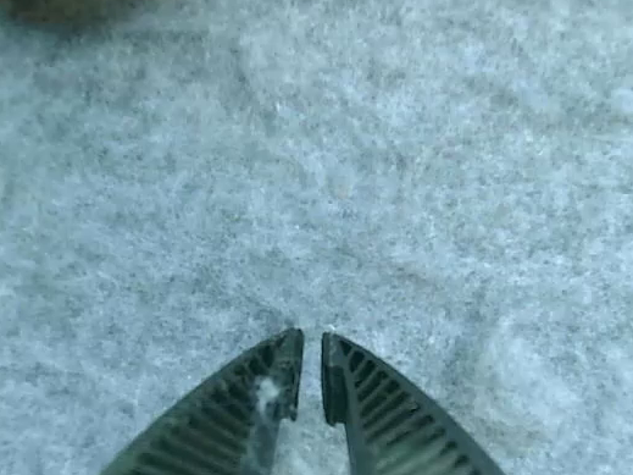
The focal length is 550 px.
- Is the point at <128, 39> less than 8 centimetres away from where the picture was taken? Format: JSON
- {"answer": false}
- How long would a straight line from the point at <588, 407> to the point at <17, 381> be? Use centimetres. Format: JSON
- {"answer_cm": 13.6}
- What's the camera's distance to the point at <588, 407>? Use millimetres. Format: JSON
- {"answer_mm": 130}
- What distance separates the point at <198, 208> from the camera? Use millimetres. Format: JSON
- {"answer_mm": 139}
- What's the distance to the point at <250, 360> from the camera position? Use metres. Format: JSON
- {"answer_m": 0.110}
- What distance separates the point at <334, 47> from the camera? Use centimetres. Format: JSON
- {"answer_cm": 14.5}
